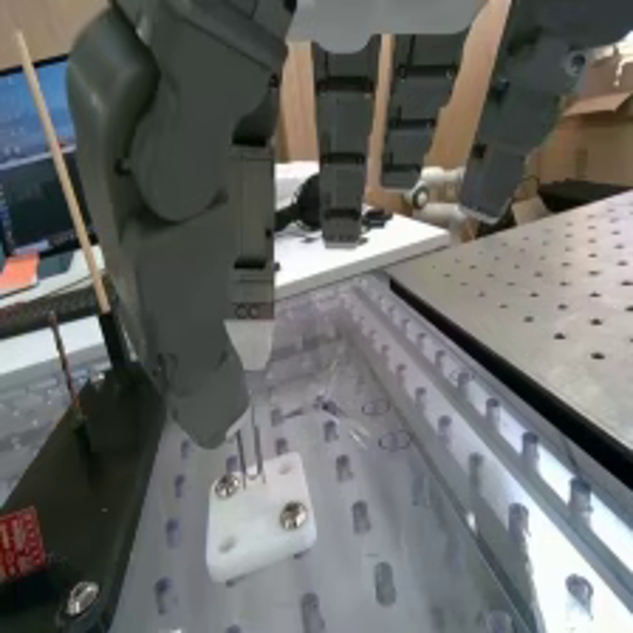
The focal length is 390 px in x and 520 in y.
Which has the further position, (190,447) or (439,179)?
(439,179)

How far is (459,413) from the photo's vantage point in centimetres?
18.7

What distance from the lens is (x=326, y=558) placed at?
0.138 metres

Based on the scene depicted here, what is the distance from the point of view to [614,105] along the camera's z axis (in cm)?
224.6

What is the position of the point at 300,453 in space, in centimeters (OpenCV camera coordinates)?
(-0.9, 5.0, 18.7)

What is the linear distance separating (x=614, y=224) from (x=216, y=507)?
39.0 cm

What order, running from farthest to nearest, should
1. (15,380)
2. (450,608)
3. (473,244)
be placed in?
(15,380) → (473,244) → (450,608)

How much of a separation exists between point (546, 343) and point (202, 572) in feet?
0.656

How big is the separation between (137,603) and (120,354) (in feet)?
0.530

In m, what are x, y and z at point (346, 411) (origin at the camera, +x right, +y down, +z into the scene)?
(0.014, 0.039, 0.208)

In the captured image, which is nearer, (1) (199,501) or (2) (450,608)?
(2) (450,608)

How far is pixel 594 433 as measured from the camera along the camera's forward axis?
164mm

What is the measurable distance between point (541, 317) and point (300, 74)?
7.946 feet

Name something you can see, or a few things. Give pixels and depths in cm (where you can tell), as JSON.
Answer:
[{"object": "paper clip", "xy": [258, 442]}, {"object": "white block", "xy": [241, 543], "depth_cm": 13.9}]

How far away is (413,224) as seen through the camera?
0.800m

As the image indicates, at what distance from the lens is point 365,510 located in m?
0.151

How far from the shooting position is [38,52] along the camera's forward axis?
2.077 metres

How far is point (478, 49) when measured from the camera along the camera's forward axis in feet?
8.845
